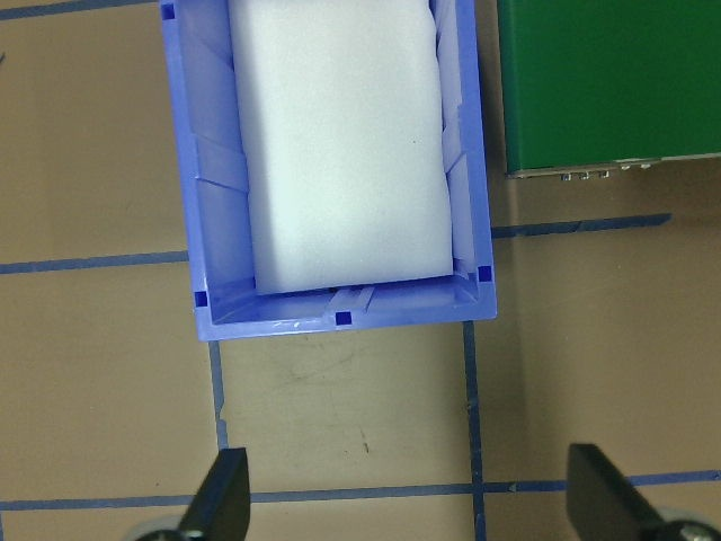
Prompt: Estimate the camera's range to pixel (33, 373).
Response: Seen from the camera, pixel (33, 373) lies at a depth of 20.0 inches.

Prompt: Give me the range from the camera to pixel (167, 364).
Response: Pixel (167, 364) is at a depth of 19.6 inches.

Prompt: the depth at pixel (416, 120)?
Response: The camera is separated from pixel (416, 120) by 17.0 inches.

